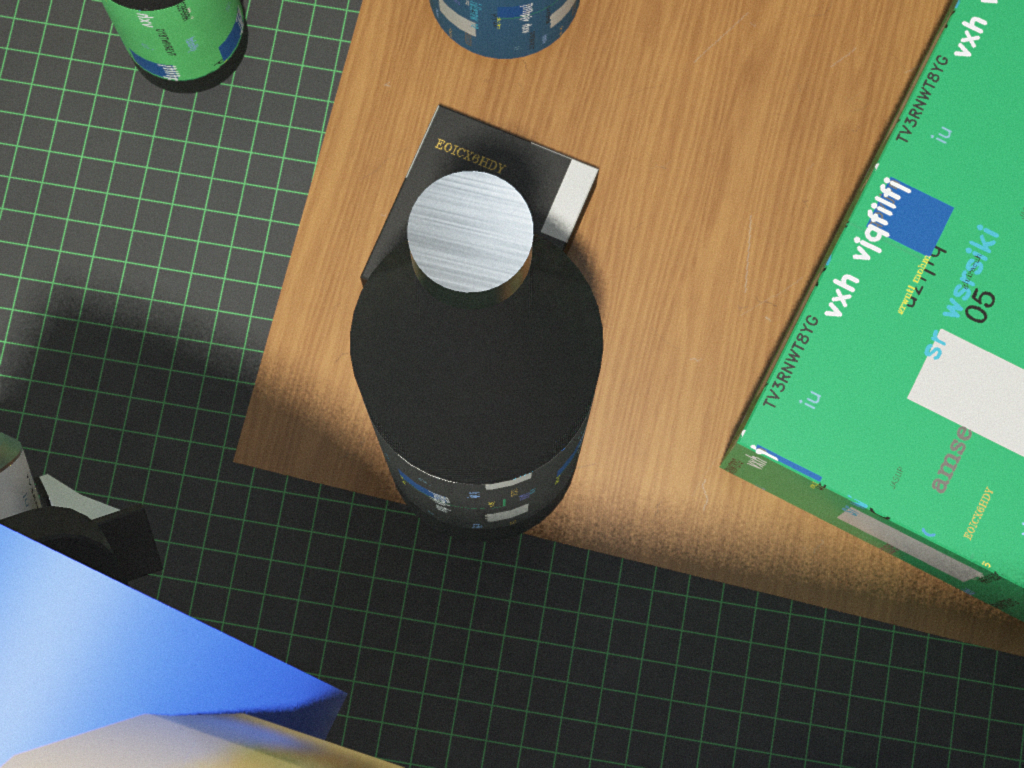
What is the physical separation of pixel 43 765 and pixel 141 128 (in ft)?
1.688

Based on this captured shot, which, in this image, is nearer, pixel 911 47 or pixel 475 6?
pixel 475 6

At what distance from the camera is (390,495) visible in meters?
0.729

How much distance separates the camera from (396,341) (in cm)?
51.7

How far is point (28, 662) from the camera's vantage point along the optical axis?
0.284m

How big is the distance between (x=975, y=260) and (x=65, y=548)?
0.382 m

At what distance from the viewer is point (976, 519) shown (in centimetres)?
67.0

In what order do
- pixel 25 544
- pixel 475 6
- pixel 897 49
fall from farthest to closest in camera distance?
1. pixel 897 49
2. pixel 475 6
3. pixel 25 544

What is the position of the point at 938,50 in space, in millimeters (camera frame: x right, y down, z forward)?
(163, -128, 707)

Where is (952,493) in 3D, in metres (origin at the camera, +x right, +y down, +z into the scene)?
(0.161, 0.040, 0.672)

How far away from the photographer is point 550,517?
28.66 inches

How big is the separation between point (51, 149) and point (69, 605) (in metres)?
0.505

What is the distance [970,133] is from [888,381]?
102 mm

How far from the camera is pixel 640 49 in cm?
76.8

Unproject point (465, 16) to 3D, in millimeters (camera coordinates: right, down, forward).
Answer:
(-18, -145, 728)

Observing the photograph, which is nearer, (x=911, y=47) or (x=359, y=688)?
(x=359, y=688)

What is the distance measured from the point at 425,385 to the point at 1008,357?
0.266 metres

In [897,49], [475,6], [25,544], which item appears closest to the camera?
[25,544]

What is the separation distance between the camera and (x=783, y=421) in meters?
0.677

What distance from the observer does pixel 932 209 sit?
27.33 inches

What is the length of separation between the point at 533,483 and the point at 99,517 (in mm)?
168

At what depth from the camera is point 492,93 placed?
0.764m
